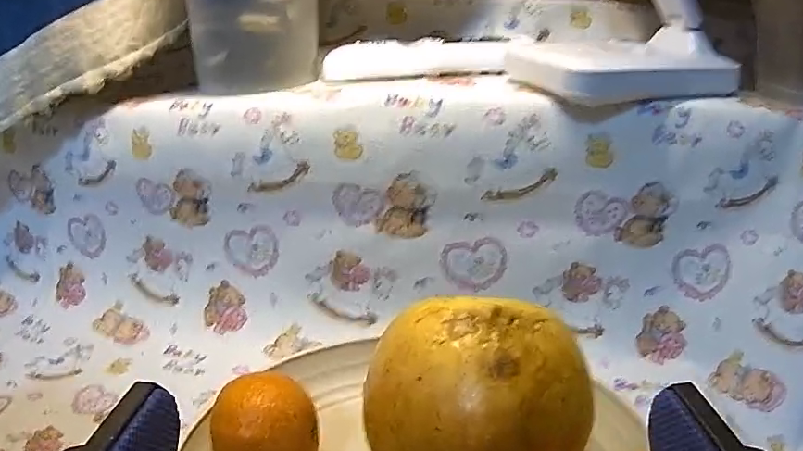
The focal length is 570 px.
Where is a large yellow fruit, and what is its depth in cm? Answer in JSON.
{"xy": [479, 401], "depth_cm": 16.8}
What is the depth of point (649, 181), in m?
0.282
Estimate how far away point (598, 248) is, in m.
0.299
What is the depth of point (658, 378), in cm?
28.6
